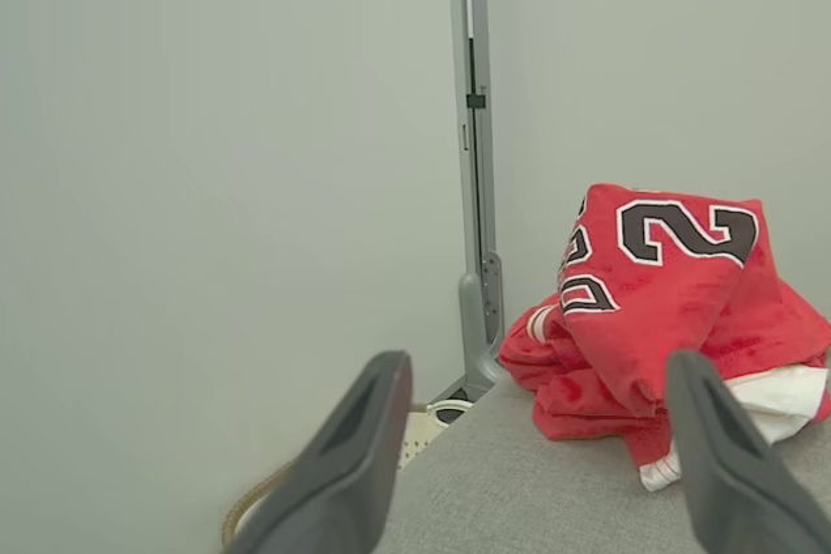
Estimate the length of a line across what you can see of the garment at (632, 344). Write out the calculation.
True size ≈ 17.2 cm
Opposite edges: (536, 399), (773, 265)
Size in pixels = √((773 - 536)² + (399 - 265)²) = 272 px
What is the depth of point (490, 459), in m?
0.374
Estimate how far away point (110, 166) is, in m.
0.479
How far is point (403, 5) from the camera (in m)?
0.726
